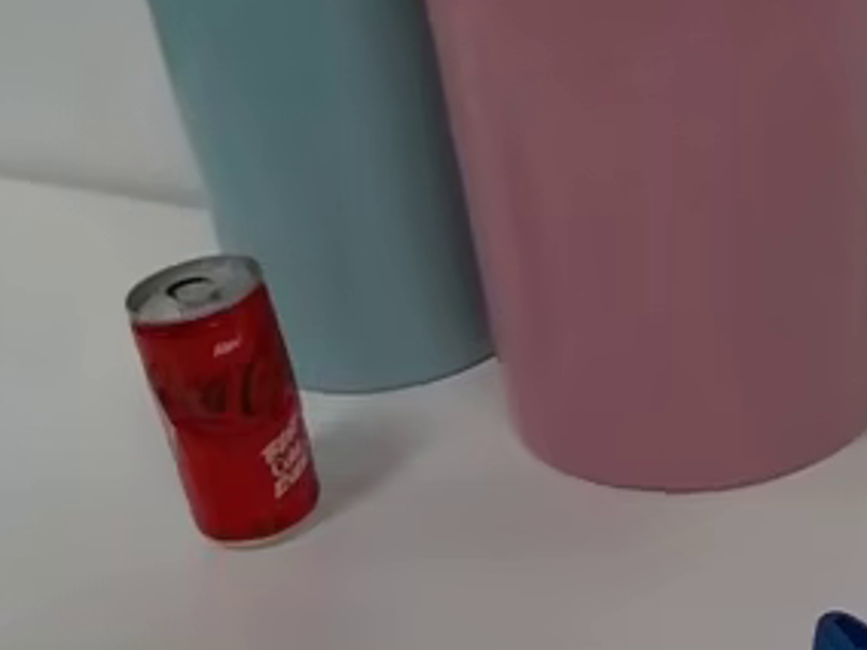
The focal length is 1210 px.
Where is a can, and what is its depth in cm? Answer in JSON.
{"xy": [236, 404], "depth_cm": 43.6}
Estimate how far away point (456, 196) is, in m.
0.522
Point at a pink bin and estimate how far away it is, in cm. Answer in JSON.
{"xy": [682, 163], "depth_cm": 38.0}
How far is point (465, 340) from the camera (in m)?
0.551
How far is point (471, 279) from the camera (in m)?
0.544
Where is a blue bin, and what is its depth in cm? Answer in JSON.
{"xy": [309, 132], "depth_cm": 49.8}
